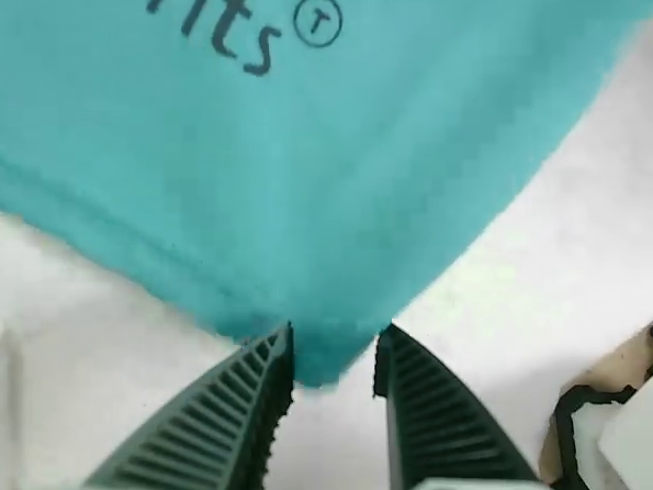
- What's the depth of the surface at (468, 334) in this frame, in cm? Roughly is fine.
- 19 centimetres.
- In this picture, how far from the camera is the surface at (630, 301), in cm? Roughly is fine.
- 20 centimetres.
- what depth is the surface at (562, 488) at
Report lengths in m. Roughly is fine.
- 0.24 metres.
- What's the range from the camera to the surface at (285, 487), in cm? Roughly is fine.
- 22 centimetres.
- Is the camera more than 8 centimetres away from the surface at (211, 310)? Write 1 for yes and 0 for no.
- 1
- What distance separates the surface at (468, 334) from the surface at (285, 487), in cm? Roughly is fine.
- 10 centimetres.
